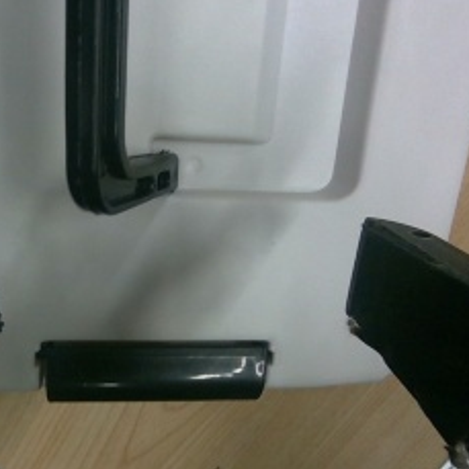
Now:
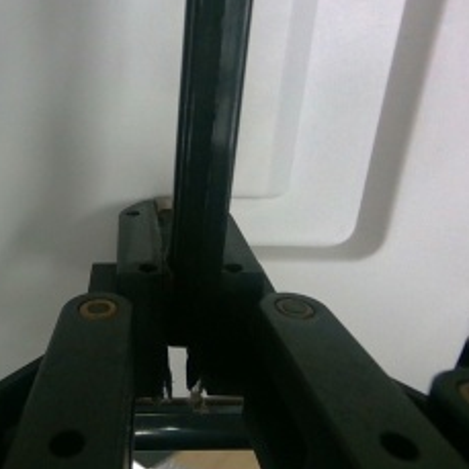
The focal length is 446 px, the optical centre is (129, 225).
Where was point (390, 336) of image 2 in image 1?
hidden
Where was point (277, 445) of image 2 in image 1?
on the gripper
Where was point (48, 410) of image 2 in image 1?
on the gripper
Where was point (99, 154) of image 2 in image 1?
hidden
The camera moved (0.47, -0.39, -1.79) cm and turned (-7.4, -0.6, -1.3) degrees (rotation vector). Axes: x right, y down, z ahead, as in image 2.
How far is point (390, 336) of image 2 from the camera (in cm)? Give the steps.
Match in image 1: hidden, so can't triangulate
Estimated depth: about 19.3 cm
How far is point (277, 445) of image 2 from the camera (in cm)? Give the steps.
Match in image 1: it moves with the camera, so can't triangulate
Estimated depth: about 6.8 cm
